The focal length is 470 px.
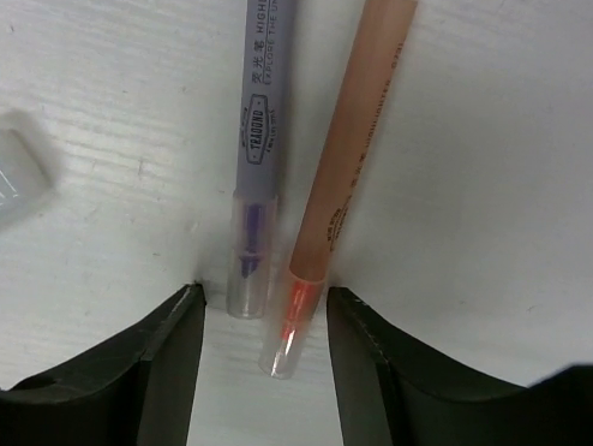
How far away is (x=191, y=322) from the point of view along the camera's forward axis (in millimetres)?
129

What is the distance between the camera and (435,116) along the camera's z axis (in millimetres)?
123

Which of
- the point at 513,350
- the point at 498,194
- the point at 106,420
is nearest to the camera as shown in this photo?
the point at 106,420

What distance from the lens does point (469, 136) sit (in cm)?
12.6

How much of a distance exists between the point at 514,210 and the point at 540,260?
0.020 m

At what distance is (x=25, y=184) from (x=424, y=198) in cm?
10.9

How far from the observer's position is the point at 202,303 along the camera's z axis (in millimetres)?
144

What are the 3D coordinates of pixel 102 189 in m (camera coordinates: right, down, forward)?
(-0.054, -0.009, 0.129)

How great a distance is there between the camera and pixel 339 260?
14.2cm

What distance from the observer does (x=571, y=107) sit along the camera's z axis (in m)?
0.124

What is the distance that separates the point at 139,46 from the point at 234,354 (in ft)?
0.327

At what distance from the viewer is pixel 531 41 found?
0.381 feet

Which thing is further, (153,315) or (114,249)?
(114,249)

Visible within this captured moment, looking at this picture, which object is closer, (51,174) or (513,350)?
(51,174)

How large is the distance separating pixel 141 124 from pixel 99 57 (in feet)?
0.061

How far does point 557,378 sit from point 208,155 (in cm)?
10.3

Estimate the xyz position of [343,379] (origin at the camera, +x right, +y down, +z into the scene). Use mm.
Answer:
(12, 39, 117)

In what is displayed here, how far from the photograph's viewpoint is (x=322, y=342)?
6.17 inches

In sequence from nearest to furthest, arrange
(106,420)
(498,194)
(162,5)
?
(106,420) → (162,5) → (498,194)

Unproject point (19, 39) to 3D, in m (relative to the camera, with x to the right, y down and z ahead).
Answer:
(-0.067, -0.044, 0.110)

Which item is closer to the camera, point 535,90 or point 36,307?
point 535,90

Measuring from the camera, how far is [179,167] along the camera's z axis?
12.7 centimetres

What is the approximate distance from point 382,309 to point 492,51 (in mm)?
79
